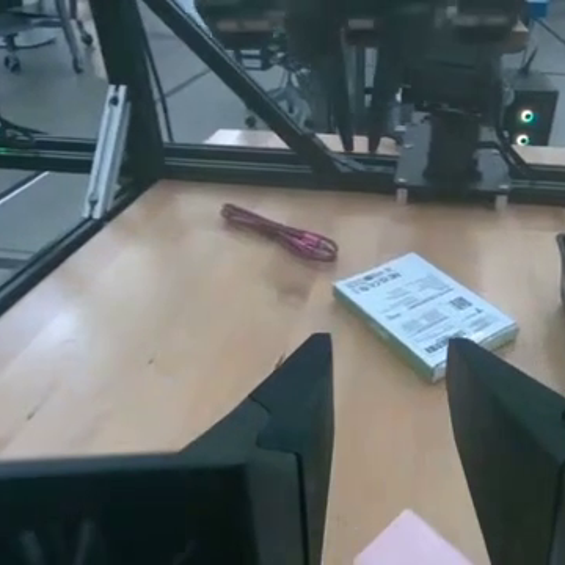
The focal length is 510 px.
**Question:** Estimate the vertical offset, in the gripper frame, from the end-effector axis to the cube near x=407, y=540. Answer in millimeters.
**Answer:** Shift 130mm down.

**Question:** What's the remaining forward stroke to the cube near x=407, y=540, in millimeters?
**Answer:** Close to 73mm.

